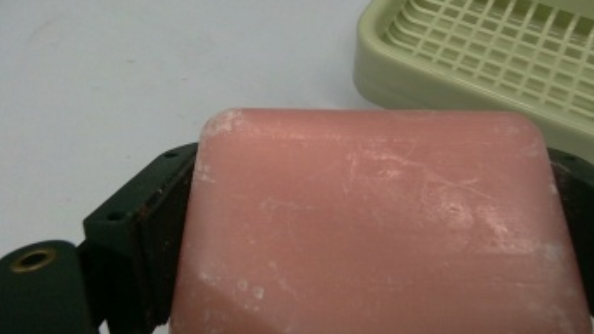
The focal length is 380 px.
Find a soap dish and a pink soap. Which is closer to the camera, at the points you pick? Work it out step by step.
Soap dish: pixel (490, 32), depth: about 17.9 cm
Pink soap: pixel (377, 242), depth: about 6.8 cm
Depths: 6.8 < 17.9
Closer to the camera: pink soap
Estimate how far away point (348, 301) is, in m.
0.064
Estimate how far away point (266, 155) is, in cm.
7.6
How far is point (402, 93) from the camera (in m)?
0.166
